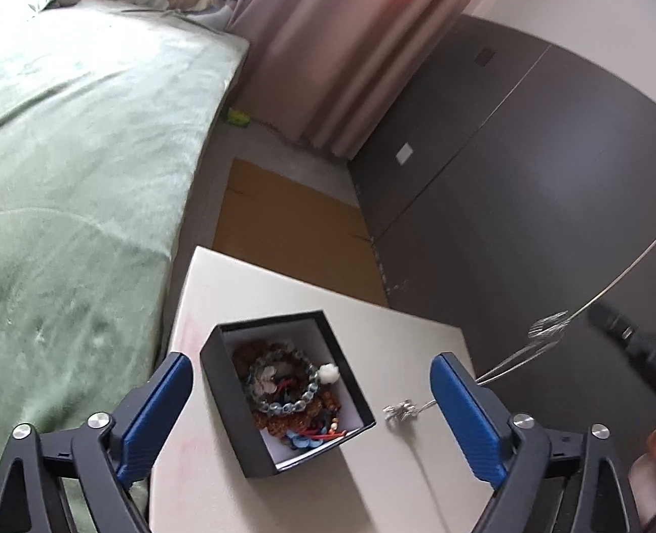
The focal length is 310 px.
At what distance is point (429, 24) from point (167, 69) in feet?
4.044

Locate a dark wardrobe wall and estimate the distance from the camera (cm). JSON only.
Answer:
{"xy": [535, 168], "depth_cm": 73.8}

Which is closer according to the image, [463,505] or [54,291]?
[54,291]

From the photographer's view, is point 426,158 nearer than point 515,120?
No

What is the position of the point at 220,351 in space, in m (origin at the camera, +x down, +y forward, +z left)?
(0.061, 0.206, 0.076)

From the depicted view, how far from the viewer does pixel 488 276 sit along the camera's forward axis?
81.9 cm

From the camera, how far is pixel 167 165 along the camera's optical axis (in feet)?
1.203

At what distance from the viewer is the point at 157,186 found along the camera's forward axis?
332mm

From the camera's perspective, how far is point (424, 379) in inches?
14.83

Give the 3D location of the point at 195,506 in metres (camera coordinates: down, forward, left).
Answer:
(0.173, 0.159, 0.091)

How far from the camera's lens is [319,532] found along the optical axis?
19.0cm

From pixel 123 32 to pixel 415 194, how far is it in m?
1.200

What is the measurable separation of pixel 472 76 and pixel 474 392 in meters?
1.364

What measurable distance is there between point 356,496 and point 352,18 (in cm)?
155.0

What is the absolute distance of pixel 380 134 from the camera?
5.000 ft

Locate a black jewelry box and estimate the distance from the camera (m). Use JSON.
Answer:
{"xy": [226, 351], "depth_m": 0.199}

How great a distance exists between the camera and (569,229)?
0.620m

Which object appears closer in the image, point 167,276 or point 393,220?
point 167,276

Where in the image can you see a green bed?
(29, 168)

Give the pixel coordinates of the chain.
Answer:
[517,360]

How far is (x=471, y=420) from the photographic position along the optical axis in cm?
7.7

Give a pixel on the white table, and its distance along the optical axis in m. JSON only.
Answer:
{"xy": [358, 497], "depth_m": 0.230}
